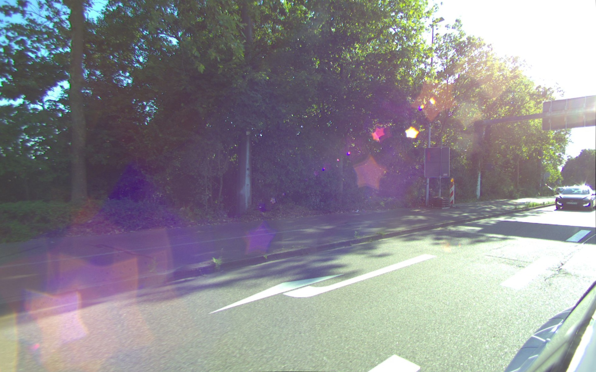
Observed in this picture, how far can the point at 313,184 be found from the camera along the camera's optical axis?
1240cm

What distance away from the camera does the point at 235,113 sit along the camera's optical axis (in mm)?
8912

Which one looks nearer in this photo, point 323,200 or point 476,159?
point 323,200

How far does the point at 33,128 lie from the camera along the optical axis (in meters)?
6.62

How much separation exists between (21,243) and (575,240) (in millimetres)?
12913

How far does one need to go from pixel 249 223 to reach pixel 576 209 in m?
20.2

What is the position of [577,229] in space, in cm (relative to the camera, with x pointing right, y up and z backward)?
(917, -148, -997)

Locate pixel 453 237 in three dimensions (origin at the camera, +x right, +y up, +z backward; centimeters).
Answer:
(439, -147, -850)

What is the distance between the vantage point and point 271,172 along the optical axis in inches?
432

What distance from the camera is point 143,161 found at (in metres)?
8.40

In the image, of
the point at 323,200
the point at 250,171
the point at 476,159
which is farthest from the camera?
the point at 476,159

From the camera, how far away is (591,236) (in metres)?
8.96

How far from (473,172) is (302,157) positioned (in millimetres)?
18601

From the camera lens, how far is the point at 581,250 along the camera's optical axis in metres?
6.97

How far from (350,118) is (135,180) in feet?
24.4

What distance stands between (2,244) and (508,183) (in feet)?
116

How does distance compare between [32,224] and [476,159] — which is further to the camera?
[476,159]

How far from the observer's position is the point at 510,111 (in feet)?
79.3

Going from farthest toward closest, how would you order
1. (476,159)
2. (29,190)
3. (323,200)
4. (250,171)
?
1. (476,159)
2. (323,200)
3. (250,171)
4. (29,190)

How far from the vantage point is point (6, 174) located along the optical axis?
7742 mm

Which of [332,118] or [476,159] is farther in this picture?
[476,159]

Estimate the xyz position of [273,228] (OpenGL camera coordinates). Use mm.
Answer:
(-577, -1235, -8688)

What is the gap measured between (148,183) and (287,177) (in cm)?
498
